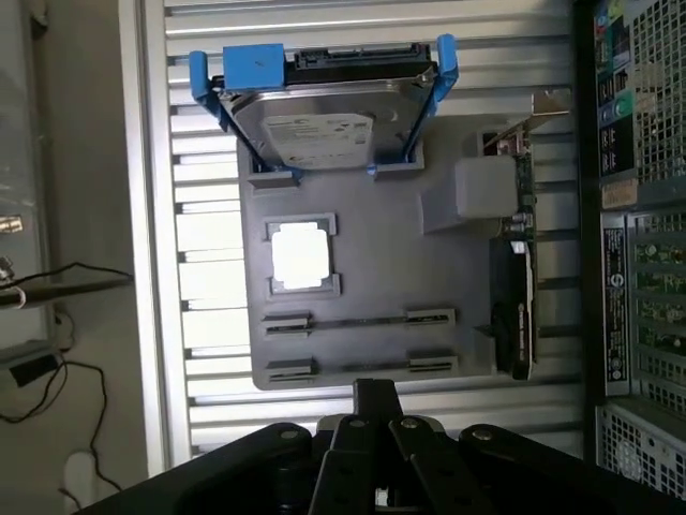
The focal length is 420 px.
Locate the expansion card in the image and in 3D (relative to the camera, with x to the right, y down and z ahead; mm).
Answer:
[513, 323], at (110, 39, 269)

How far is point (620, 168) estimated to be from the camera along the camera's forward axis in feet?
0.979

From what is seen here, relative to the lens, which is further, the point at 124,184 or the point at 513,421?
the point at 124,184

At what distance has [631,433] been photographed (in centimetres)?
29.8

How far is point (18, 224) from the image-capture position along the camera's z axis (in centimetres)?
109.1

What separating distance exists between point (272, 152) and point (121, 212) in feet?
3.613

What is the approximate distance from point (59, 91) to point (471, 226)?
4.433ft

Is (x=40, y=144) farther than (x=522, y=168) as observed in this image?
Yes

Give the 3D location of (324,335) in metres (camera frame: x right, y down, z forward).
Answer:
(-0.014, 0.058, 0.335)

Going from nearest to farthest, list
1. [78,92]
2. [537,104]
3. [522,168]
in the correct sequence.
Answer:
[537,104] → [522,168] → [78,92]

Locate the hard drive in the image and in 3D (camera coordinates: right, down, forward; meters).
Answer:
[323,129], at (-0.011, -0.074, 0.234)

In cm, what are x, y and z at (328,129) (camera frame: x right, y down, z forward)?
(-0.8, -7.4, 23.4)

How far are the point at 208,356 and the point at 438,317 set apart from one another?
7.47 inches

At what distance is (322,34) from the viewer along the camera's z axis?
1.130 ft

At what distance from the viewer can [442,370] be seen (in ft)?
1.042

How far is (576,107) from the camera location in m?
0.325

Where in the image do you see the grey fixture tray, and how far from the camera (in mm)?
(370, 241), 334 mm

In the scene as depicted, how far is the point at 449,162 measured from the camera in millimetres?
334

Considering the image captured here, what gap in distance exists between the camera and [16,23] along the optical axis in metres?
1.130

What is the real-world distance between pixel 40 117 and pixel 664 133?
1468mm

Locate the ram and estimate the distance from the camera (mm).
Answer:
(359, 320), 334 mm

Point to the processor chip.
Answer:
[301, 259]
